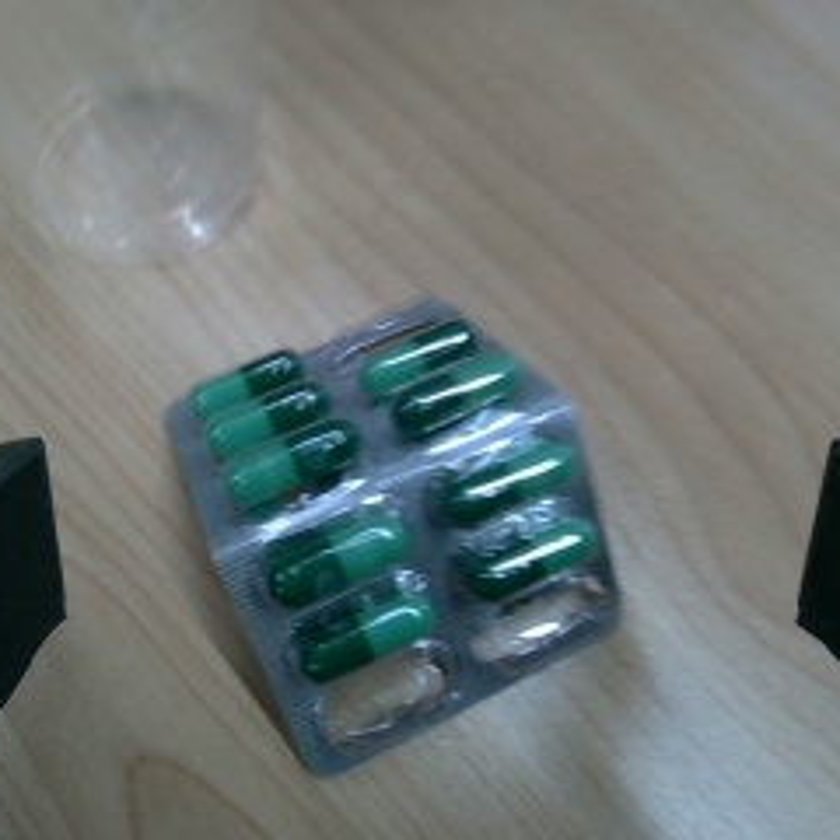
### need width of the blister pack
~5.9 cm.

